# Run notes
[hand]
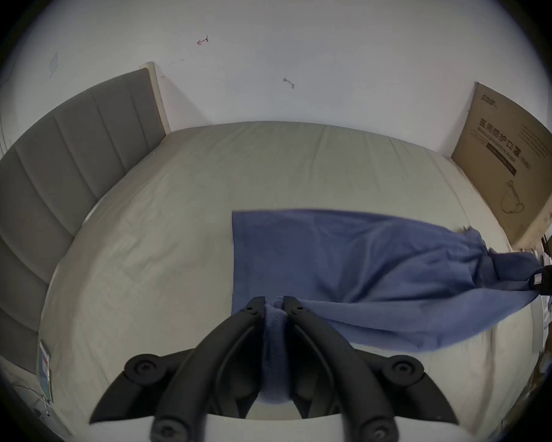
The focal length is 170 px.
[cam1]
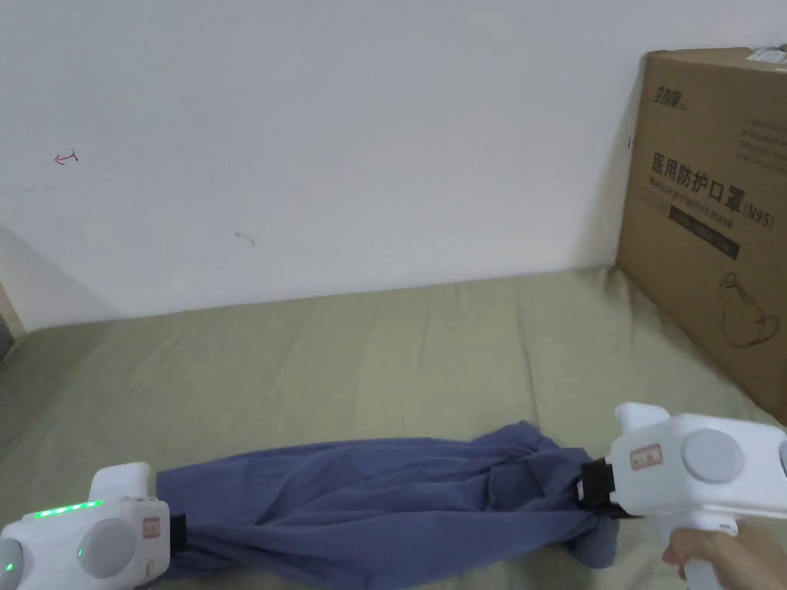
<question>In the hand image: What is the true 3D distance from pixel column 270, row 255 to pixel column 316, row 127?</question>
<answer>About 22.1 inches</answer>
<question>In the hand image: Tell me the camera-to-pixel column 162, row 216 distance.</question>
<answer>About 11.7 inches</answer>
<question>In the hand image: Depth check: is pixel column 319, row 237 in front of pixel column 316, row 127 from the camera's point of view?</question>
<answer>Yep</answer>
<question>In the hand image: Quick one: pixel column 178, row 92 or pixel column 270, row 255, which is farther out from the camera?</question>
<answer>Pixel column 178, row 92</answer>
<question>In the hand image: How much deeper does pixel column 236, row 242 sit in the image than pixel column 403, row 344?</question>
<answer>About 5.3 inches</answer>
